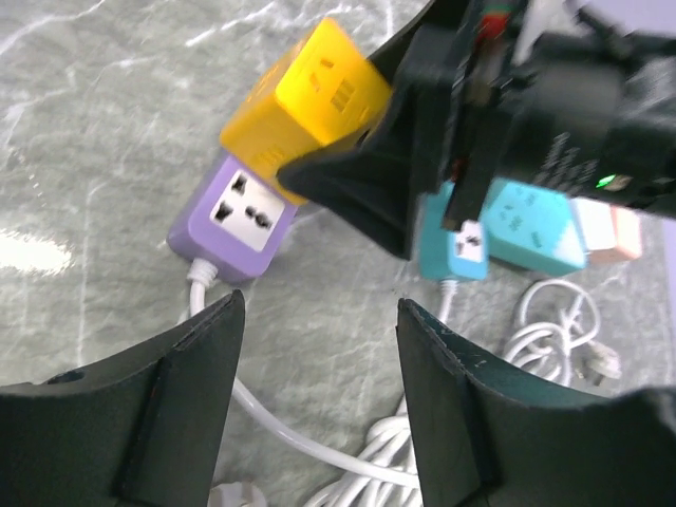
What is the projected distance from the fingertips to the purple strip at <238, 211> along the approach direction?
74 mm
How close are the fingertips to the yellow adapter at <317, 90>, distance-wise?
95 mm
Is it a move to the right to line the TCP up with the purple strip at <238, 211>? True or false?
false
